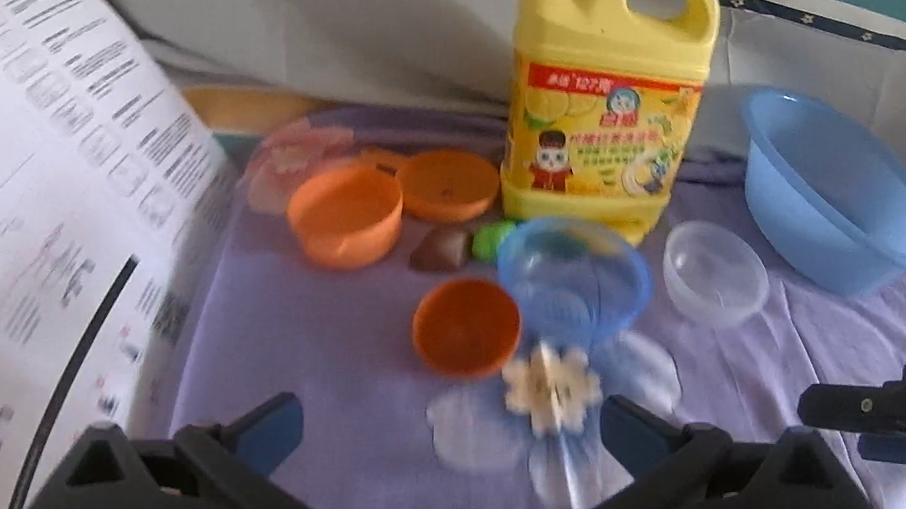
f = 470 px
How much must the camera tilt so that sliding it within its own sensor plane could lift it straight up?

45°

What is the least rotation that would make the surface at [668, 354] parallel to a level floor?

0°

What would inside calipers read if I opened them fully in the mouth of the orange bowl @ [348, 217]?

8.6 cm

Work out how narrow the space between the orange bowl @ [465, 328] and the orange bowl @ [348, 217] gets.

7.1 cm

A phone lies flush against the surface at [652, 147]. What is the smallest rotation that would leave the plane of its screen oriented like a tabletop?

87°

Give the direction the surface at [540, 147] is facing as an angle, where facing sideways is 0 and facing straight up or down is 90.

1°

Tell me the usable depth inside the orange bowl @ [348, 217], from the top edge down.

2.5 cm

